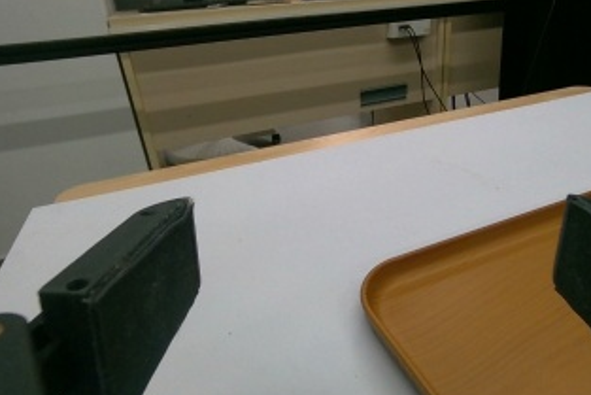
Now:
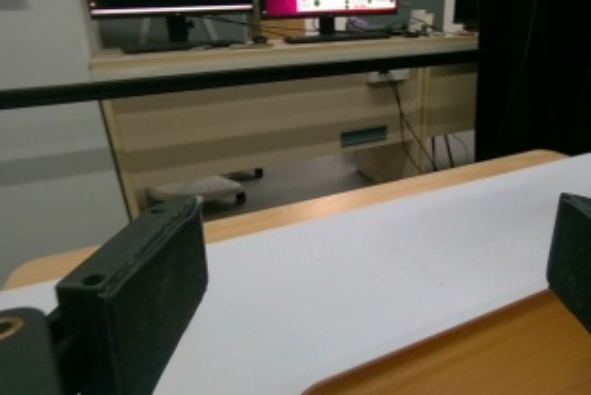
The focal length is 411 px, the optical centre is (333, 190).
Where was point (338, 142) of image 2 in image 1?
[358, 101]
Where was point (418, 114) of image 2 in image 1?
[439, 71]
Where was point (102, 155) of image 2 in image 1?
[124, 116]
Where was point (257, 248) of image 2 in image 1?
[298, 165]
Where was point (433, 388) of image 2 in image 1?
[501, 265]
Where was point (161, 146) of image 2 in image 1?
[181, 106]
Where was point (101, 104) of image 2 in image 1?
[120, 64]
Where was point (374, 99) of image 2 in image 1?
[394, 56]
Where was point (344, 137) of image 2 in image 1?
[364, 95]
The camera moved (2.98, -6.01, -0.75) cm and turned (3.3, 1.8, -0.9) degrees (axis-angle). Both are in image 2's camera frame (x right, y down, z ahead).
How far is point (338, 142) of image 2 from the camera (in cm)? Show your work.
Match in image 1: (358, 101)
Lens distortion: small
Without the rotation = (358, 101) rotated by (-3.3, -1.8, 0.9) degrees = (346, 126)
Shift in y = 126 − 142 = -16 px
Pixels from centre = 126 − 190 = -64 px
Depth = (focal length × move down − pixels from centre × move ahead) ÷ shift = (411 × (-6.01) − (-64) × (-0.75)) ÷ (-16) = (-2470.11 − 48) ÷ (-16) = -2518.11 ÷ (-16) = 157.4 cm
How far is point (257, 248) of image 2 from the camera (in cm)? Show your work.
Match in image 1: (298, 165)
Lens distortion: small
Without the rotation = (298, 165) rotated by (-3.3, -1.8, 0.9) degrees = (285, 188)
Shift in y = 188 − 248 = -60 px
Pixels from centre = 188 − 190 = -2 px
Depth = (focal length × move down − pixels from centre × move ahead) ÷ shift = (411 × (-6.01) − (-2) × (-0.75)) ÷ (-60) = (-2470.11 − 1.5) ÷ (-60) = -2471.61 ÷ (-60) = 41.2 cm
